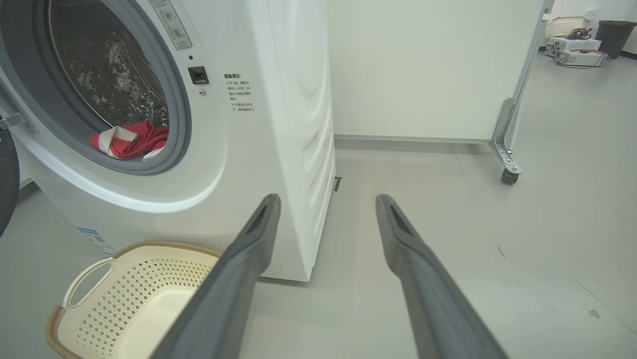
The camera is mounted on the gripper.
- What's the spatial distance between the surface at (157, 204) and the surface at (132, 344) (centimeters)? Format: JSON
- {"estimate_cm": 29.1}
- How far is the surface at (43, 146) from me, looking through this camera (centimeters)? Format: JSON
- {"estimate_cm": 43.9}
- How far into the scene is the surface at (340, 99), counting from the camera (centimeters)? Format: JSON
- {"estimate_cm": 88.2}
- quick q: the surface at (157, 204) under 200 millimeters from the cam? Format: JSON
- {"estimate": false}
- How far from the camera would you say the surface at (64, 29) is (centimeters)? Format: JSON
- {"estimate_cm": 41.0}
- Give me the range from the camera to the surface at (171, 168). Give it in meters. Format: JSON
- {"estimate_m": 0.417}
